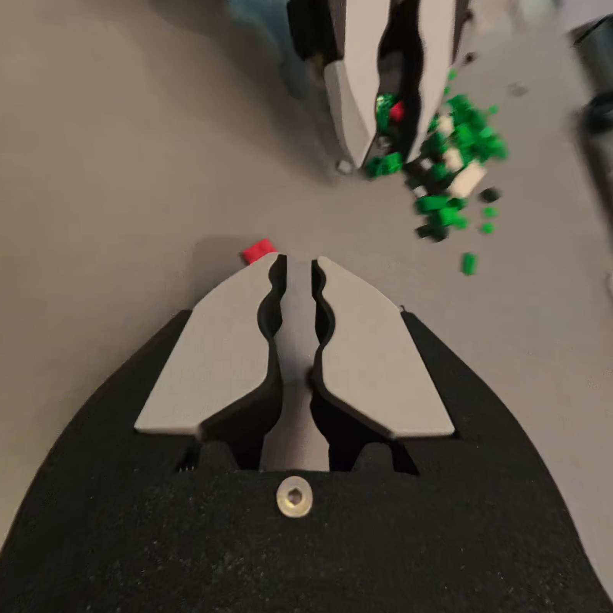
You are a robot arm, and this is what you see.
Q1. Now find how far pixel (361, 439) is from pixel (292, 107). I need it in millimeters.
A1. 207 mm

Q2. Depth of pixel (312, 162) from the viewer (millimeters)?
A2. 193 mm

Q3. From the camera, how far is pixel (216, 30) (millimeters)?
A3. 186 mm

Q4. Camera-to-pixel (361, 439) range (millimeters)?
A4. 71 mm

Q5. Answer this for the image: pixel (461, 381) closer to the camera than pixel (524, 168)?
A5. yes

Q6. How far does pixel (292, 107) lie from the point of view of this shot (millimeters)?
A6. 197 mm

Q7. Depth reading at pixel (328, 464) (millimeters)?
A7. 152 mm

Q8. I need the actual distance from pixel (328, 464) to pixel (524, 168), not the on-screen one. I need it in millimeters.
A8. 331 mm

